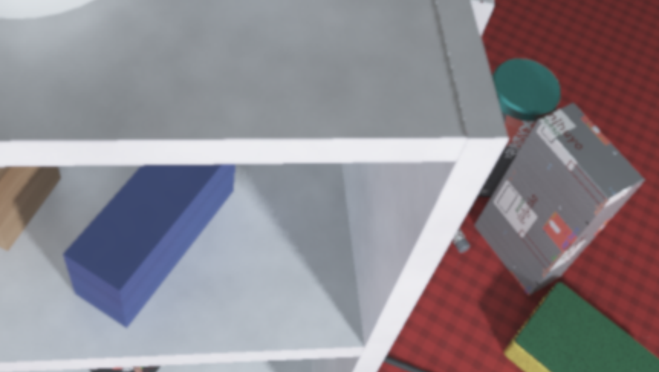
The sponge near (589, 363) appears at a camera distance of 67.9cm.
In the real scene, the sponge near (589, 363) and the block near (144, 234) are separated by 42.0cm, point to point.
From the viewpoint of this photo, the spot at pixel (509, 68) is 68.8cm away.
